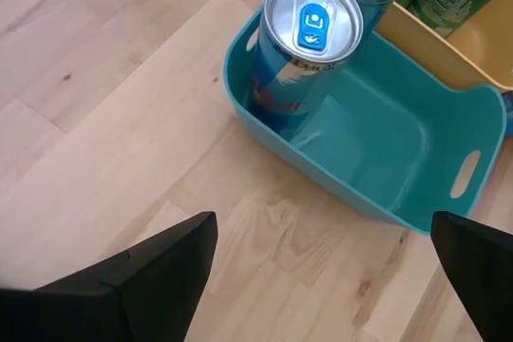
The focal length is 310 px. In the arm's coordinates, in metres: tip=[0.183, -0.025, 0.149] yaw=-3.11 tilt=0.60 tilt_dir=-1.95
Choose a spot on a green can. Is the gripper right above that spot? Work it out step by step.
Green can: pixel (444, 14)
Where the gripper would land: (259, 232)
Error right in the picture ≈ 0.153 m
Error up in the picture ≈ 0.194 m
Picture right, in the arm's axes = (cos(yaw), sin(yaw)) = (cos(-3.11), sin(-3.11)) = (-1.000, -0.032)
Picture up, in the arm's axes = (-sin(yaw), cos(yaw)) = (0.032, -1.000)
Move = error right × picture right + error up × picture up = 0.153 × (-1.000, -0.032) + 0.194 × (0.032, -1.000) = (-0.147, -0.199) m
Target = tip + move = (0.183, -0.025) + (-0.147, -0.199) = (0.036, -0.224) m
Distance to move = √((-0.147)² + (-0.199)²) = 0.247 m
Lined up (within 0.02 m)? 0.247 ≥ 0.02, so no
